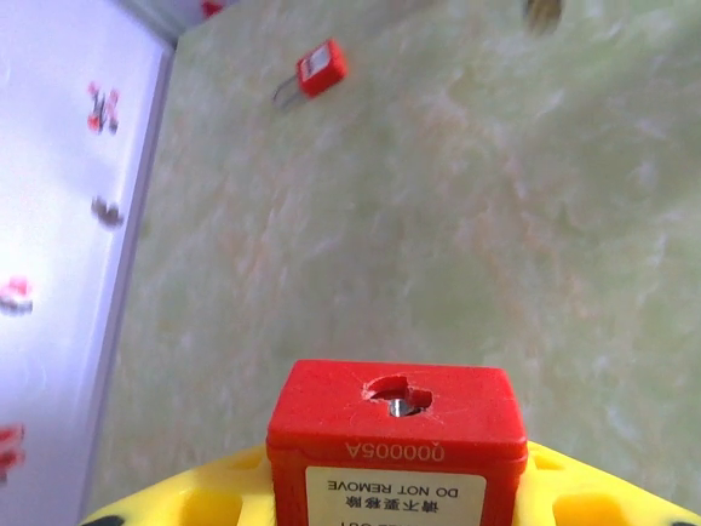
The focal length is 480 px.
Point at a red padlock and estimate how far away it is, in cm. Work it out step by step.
Position in the image: (400, 459)
Edge pixels: (273, 471), (522, 471)
Size in pixels = 522 - 273 = 249 px
Actual size: about 3.7 cm
Depth = focal length * actual size / size in pixels = 480 * 3.7 / 249 = 7.1 cm
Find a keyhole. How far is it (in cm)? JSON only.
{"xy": [407, 400], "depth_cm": 7.9}
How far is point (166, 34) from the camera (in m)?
0.700
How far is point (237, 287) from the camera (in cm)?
46.0
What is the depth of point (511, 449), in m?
0.067
